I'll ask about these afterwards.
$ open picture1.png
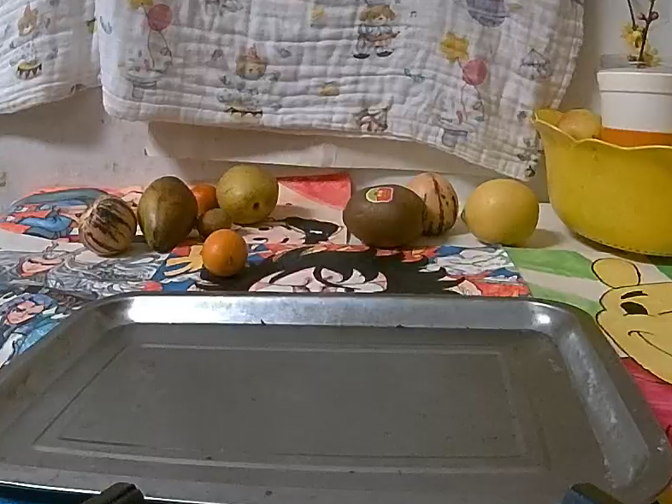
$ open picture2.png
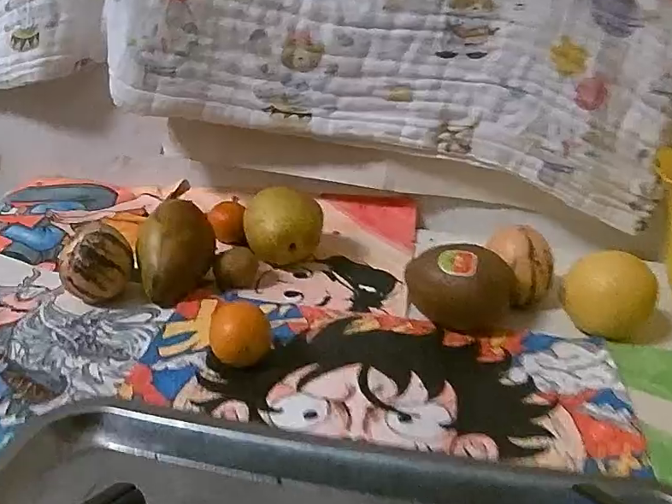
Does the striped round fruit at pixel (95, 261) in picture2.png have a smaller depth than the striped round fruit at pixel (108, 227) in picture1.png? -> yes
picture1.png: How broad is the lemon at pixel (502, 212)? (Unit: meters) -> 0.062
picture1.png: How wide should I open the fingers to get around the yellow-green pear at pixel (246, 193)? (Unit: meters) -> 0.055
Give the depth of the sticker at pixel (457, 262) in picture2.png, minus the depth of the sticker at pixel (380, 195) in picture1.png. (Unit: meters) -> -0.128
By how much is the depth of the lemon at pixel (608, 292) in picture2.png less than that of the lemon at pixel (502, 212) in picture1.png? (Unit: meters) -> 0.131
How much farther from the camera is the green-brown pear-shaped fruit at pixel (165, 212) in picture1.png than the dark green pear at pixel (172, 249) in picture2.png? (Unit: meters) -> 0.116
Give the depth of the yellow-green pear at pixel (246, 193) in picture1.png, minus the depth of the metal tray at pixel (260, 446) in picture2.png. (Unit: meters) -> 0.273
